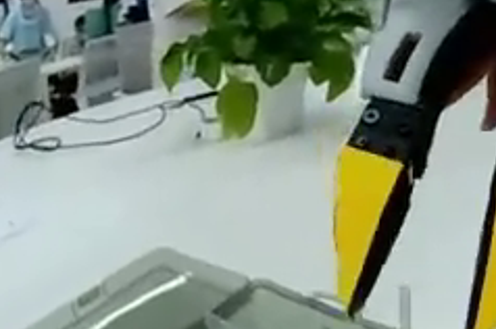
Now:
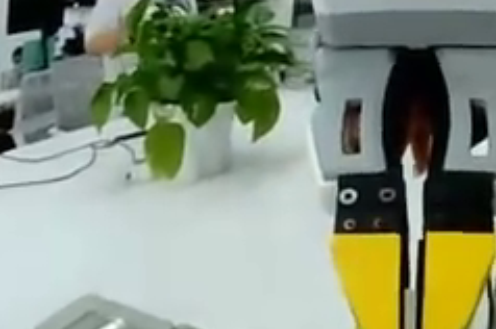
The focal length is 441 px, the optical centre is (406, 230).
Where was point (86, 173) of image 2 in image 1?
[154, 133]
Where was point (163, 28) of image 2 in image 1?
out of view
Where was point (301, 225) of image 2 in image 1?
hidden
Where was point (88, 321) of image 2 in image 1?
[157, 275]
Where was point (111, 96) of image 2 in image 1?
[182, 57]
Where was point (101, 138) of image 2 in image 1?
[170, 98]
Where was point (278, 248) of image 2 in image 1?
hidden
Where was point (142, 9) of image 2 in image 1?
out of view
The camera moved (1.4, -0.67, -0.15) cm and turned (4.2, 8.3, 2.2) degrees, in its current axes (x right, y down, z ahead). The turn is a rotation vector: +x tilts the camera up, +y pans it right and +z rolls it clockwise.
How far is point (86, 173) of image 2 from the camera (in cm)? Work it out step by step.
Match in image 1: (154, 133)
Lens distortion: too large to triangulate
Estimated depth ≈ 65.8 cm
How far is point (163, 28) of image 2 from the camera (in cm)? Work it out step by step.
Match in image 1: out of view, so can't triangulate
Estimated depth ≈ 57.8 cm
